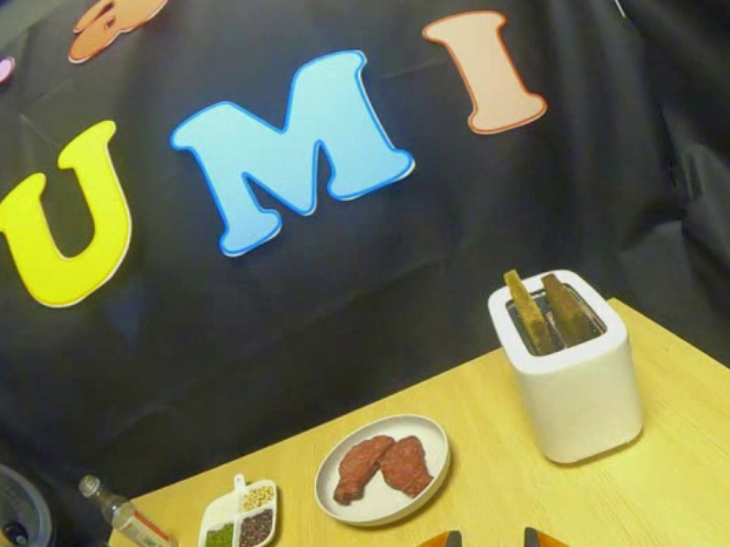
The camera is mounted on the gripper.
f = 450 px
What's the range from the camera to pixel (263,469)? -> Roughly 69 centimeters.
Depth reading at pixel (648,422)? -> Roughly 40 centimeters.
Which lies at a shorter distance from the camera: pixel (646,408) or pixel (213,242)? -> Pixel (646,408).
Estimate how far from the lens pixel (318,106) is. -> Roughly 74 centimeters.
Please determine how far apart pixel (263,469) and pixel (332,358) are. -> Roughly 26 centimeters.
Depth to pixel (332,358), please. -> Roughly 80 centimeters.
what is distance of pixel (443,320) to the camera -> Roughly 82 centimeters.
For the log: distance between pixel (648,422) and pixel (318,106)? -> Roughly 76 centimeters.
